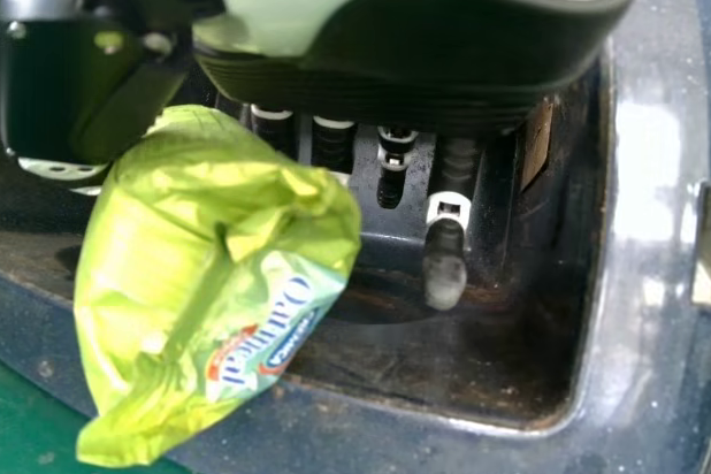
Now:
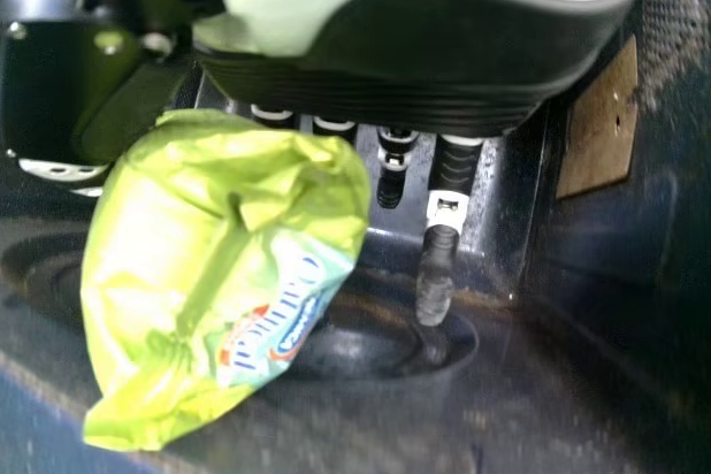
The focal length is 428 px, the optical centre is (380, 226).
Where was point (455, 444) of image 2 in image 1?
[387, 355]
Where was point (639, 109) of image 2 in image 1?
[552, 107]
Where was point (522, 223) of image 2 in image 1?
[503, 219]
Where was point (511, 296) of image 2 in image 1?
[496, 285]
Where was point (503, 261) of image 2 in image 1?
[488, 255]
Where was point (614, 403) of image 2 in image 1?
[530, 338]
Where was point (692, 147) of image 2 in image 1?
[569, 131]
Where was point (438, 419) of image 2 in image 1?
[382, 344]
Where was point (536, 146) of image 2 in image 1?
[512, 149]
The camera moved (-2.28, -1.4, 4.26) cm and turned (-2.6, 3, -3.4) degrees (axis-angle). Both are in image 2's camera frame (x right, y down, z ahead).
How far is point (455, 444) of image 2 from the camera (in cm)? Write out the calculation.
Same point in image 1: (387, 355)
Lens distortion: too large to triangulate
Depth by eye: about 8.5 cm
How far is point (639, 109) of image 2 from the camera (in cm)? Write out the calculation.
Same point in image 1: (552, 107)
Lens distortion: too large to triangulate
Depth by eye: about 13.5 cm
